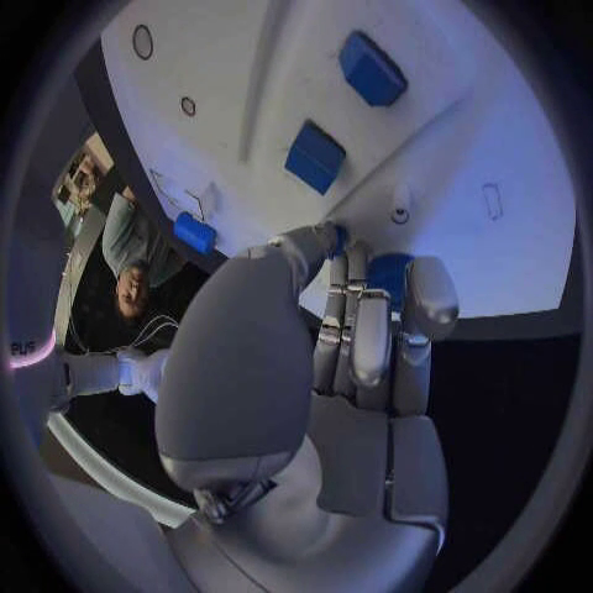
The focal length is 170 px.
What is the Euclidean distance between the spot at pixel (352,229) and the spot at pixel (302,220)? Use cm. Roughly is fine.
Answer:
4 centimetres
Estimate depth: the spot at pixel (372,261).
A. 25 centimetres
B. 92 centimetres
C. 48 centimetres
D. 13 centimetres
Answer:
D.
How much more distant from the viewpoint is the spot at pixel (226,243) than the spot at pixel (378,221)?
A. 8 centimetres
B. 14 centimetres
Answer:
B.
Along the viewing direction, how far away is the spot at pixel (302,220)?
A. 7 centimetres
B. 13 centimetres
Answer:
B.
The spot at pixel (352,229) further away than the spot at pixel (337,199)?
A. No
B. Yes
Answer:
B.
